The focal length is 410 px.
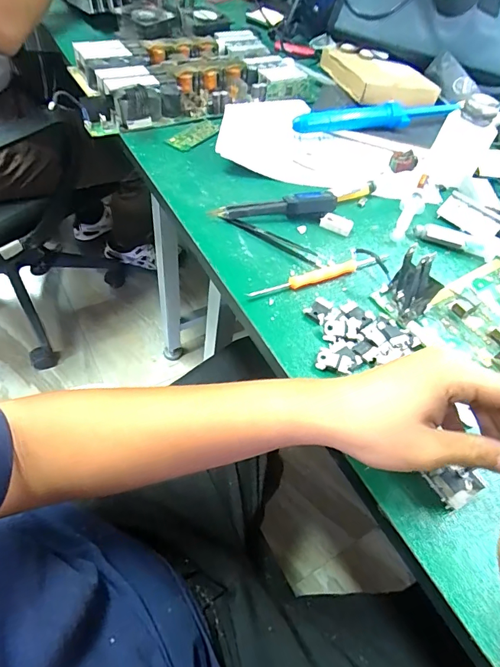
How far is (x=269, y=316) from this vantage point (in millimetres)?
376

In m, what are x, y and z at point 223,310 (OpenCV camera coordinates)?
(-0.044, -0.038, 0.671)

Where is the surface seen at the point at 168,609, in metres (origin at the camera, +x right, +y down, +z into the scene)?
(-0.071, 0.240, 0.356)

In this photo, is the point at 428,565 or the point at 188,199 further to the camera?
the point at 188,199

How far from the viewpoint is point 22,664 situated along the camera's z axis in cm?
23.7

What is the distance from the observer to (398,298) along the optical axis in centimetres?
39.6

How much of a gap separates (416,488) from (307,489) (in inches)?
35.00

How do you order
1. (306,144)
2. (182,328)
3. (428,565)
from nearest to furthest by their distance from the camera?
1. (428,565)
2. (306,144)
3. (182,328)

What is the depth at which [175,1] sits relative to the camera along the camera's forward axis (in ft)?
2.492

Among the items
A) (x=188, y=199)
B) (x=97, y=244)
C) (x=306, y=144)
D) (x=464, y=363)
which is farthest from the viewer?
(x=97, y=244)

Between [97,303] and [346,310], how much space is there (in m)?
1.139

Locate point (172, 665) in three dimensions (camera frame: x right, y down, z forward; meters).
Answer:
(-0.059, 0.256, 0.315)

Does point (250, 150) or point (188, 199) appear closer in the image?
point (188, 199)

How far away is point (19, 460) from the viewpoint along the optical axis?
28.9 centimetres

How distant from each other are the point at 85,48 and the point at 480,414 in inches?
28.22

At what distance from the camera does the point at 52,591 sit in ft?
0.948

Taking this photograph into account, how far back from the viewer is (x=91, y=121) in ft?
1.737

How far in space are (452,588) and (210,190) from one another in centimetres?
44.2

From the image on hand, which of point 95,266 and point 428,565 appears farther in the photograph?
point 95,266

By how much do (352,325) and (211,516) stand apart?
28.9 cm

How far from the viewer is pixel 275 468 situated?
3.254 ft

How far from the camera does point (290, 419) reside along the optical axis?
25.1 centimetres

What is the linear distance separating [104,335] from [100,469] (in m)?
1.049
